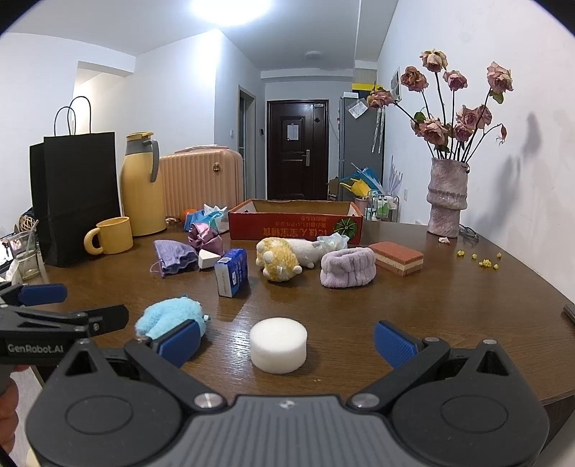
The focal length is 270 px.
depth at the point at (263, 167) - 489 cm
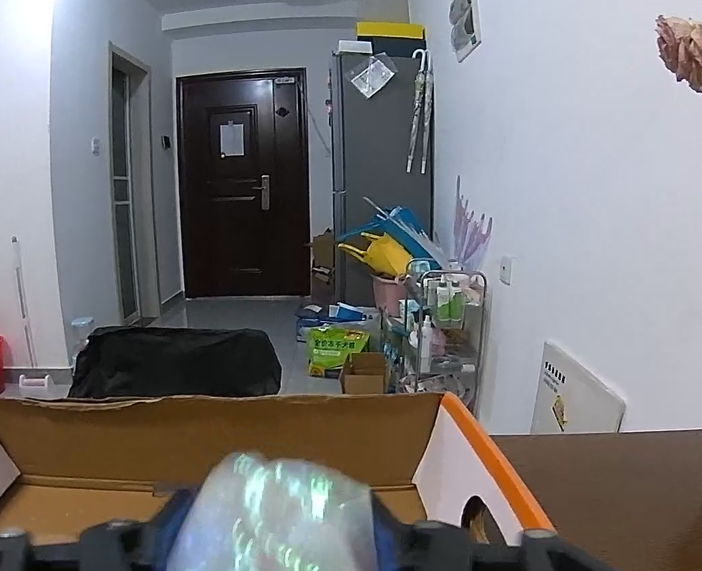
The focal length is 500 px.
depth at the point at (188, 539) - 9 cm
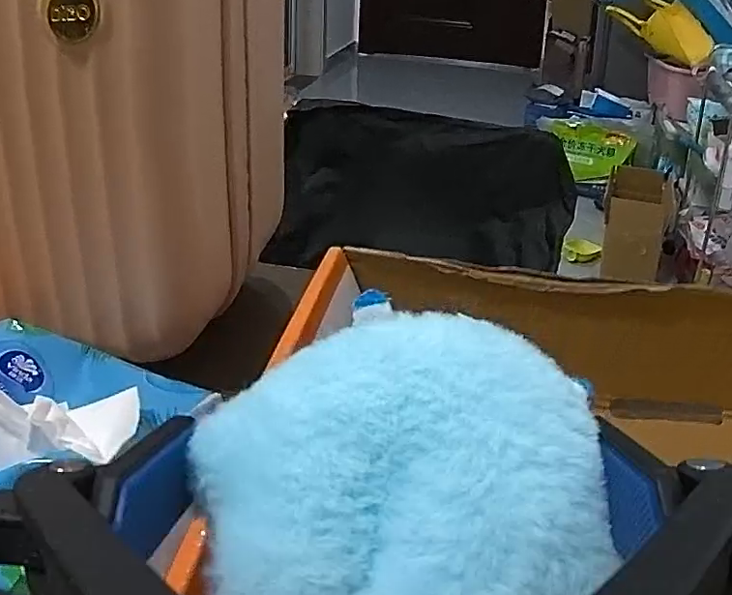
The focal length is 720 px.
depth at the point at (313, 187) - 116 cm
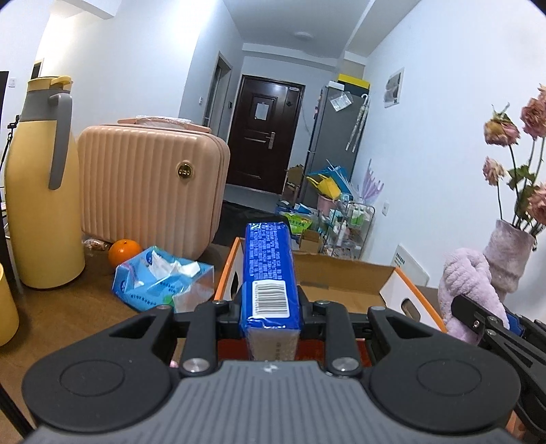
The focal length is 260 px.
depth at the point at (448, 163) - 104 cm
